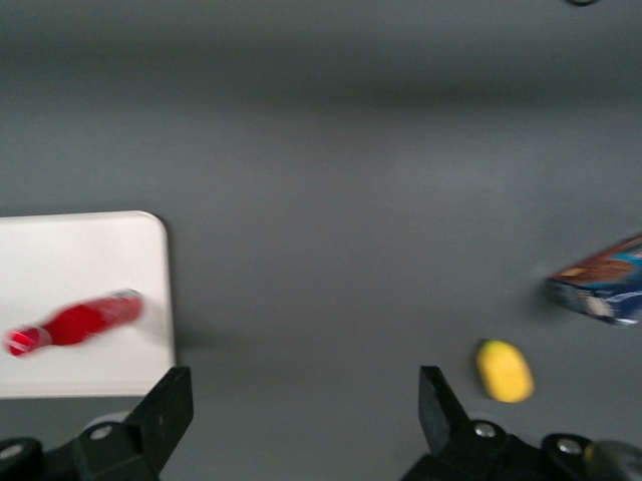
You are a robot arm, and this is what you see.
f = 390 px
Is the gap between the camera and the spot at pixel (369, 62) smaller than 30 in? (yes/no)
Yes.
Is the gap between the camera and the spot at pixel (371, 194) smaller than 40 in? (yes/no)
Yes.
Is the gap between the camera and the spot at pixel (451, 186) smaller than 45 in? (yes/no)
Yes.
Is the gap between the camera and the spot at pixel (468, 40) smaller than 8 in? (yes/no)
No.
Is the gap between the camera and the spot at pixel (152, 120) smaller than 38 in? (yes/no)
Yes.
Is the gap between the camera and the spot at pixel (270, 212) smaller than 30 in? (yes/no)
Yes.
